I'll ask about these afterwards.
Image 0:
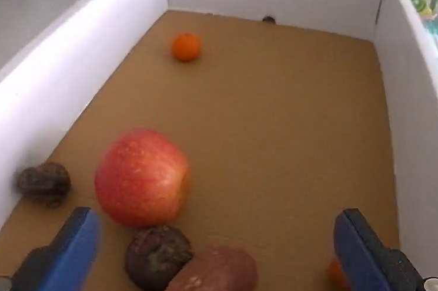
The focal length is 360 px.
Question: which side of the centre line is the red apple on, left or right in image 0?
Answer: Left.

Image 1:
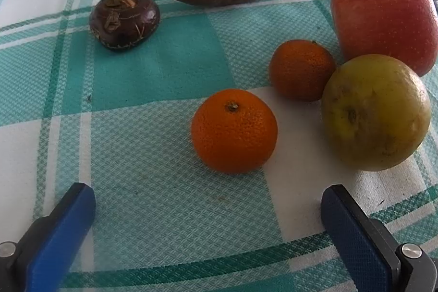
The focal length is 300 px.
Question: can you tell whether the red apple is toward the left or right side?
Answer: Right.

